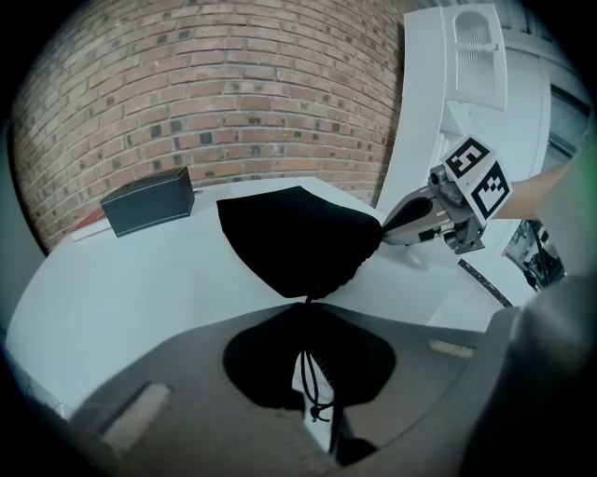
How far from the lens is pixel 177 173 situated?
0.23 m

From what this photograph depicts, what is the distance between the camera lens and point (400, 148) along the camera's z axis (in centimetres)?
61.8

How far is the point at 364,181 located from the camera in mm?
799

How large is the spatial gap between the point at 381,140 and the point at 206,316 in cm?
103.9

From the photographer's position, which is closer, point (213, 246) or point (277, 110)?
point (213, 246)

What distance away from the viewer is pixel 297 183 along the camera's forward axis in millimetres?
499

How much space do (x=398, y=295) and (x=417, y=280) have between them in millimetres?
52

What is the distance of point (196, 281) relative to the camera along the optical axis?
5.80 inches

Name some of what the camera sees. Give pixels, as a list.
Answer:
- bag (298,247)
- thin black drawstring (310,382)

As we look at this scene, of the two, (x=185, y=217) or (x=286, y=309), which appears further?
(x=185, y=217)

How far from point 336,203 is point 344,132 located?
1.549ft

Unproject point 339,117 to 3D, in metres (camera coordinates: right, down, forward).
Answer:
(0.176, -0.539, 0.513)

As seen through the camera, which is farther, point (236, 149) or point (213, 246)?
point (236, 149)

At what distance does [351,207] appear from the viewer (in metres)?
0.35

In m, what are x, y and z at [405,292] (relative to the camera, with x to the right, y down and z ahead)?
(0.139, 0.074, 0.154)

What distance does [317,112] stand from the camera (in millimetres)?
467

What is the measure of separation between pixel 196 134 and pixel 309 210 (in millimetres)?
471

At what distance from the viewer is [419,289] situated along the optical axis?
0.16 m
